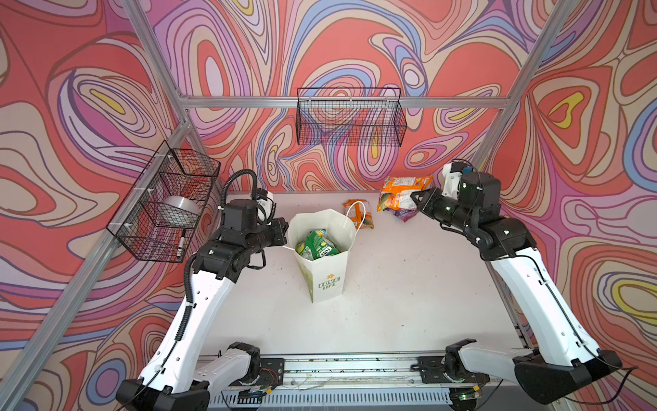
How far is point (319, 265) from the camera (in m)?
0.702
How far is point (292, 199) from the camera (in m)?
1.272
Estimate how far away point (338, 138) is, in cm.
107.5
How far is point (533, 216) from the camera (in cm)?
83.1
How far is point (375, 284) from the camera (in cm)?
93.2
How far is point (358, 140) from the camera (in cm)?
107.9
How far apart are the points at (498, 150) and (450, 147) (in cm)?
18.2
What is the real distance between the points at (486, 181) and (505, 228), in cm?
9.4
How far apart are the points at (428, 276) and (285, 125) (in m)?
0.819
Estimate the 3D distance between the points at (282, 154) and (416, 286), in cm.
77.8
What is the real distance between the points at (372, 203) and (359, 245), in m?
0.239
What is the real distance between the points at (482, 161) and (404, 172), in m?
0.338
